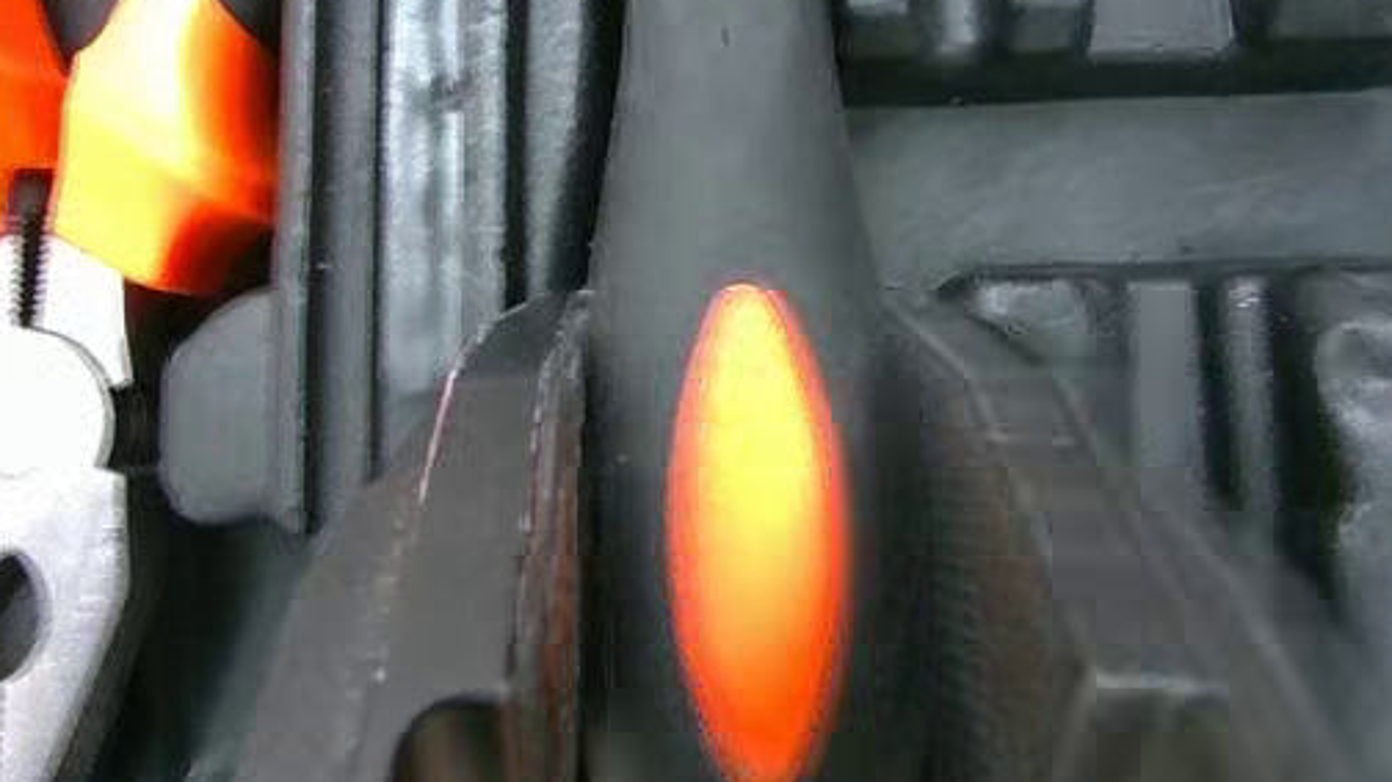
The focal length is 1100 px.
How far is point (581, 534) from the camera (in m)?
0.078
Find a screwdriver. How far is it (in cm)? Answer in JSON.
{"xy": [749, 730], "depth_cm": 7.3}
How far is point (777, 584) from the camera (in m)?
0.074
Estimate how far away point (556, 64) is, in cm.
10.2
